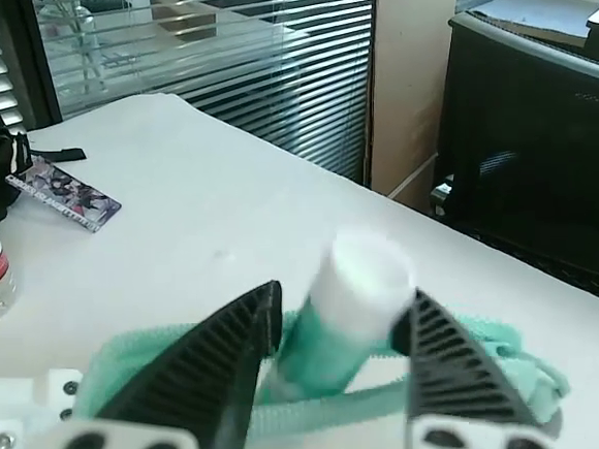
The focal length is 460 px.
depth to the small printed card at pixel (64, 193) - 483 millimetres.
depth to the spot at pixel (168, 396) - 90 millimetres.
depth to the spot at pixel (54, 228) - 477 millimetres.
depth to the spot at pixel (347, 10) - 1059 millimetres.
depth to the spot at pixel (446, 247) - 492 millimetres.
